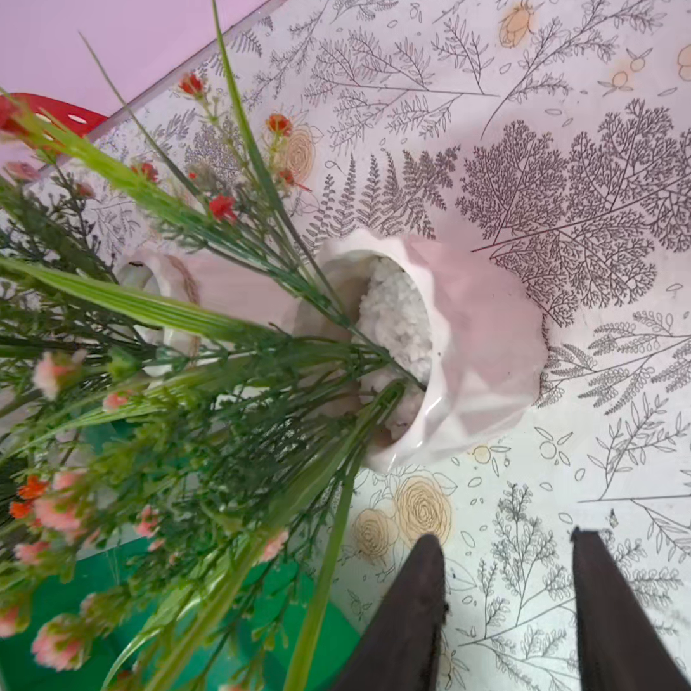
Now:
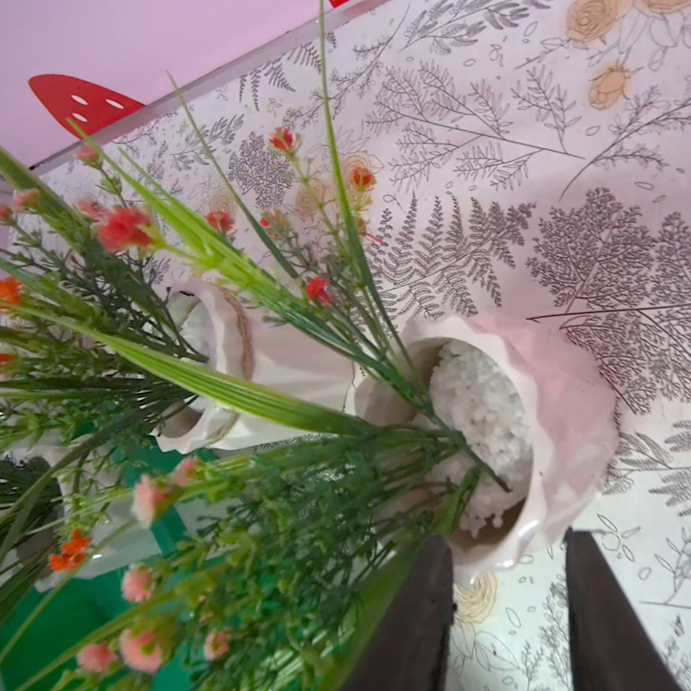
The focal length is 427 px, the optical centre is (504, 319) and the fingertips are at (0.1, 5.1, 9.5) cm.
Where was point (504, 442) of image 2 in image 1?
[423, 350]
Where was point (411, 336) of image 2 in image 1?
[325, 257]
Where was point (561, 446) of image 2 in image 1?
[465, 334]
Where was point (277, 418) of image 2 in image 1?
[193, 329]
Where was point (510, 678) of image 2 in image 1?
[469, 597]
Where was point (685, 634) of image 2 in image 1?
[619, 525]
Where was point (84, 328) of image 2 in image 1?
[25, 285]
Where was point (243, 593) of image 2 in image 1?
[161, 474]
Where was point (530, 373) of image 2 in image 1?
[427, 268]
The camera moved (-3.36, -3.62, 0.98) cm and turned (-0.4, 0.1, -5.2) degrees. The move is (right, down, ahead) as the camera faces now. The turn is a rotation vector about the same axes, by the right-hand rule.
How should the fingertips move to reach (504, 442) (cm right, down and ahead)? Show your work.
Match in image 1: (423, 350)
Lens distortion: small
With the camera's turn undone = (423, 350) rotated by (0.4, -0.1, 5.2) degrees = (420, 340)
Shift in y = 340 - 442 = -102 px
Pixels from centre = 340 - 319 = 21 px
Depth = (focal length * move down - pixels from centre * move ahead) / shift = (427 * (-3.62) - 21 * 0.98) / (-102) = (-1545.74 - 20.58) / (-102) = -1566.32 / (-102) = 15.4 cm
Right of the camera: about 0.0 cm
Down from the camera: about 4.1 cm
Offset = (right, down, depth) - fingertips = (0.0, 4.1, 15.4) - (0.1, 5.1, 9.5) = (-0.1, -1.0, 5.9) cm
Between the fingers? no
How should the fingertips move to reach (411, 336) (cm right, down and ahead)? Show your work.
Match in image 1: (325, 257)
Lens distortion: small
With the camera's turn undone = (325, 257) rotated by (0.4, -0.1, 5.2) degrees = (330, 238)
Shift in y = 238 - 336 = -98 px
Pixels from centre = 238 - 319 = -81 px
Depth = (focal length * move down - pixels from centre * move ahead) / shift = (427 * (-3.62) - (-81) * 0.98) / (-98) = (-1545.74 - (-79.38)) / (-98) = -1466.36 / (-98) = 15.0 cm
Right of the camera = (x - centre x) * depth / focal length = (411 - 504) * 15.0 / 427 = -3.3 cm
Down from the camera = (y - centre y) * depth / focal length = (336 - 319) * 15.0 / 427 = 0.6 cm
Offset = (right, down, depth) - fingertips = (-3.3, 0.6, 15.0) - (0.1, 5.1, 9.5) = (-3.4, -4.5, 5.5) cm
Between the fingers? no
